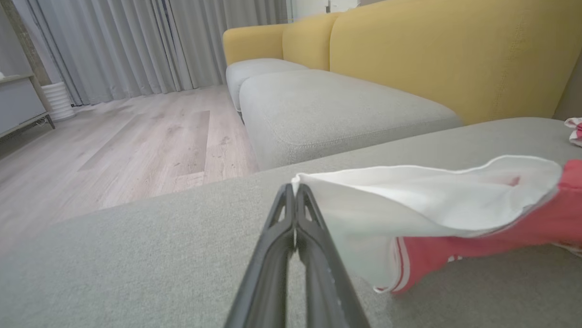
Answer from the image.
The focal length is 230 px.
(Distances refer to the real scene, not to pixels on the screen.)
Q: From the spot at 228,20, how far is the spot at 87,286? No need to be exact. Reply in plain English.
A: Best guess: 3531 millimetres.
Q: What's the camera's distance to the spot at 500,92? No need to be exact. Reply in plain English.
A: I'd estimate 600 millimetres.
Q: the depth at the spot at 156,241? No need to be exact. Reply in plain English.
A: Looks like 246 millimetres.
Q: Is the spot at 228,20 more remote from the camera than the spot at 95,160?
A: yes
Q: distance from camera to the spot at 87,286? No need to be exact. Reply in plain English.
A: Estimated at 204 millimetres.
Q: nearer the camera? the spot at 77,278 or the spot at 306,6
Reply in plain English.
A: Pretty sure it's the spot at 77,278.
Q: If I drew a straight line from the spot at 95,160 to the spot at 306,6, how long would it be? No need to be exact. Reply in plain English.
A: Straight line: 2411 millimetres.
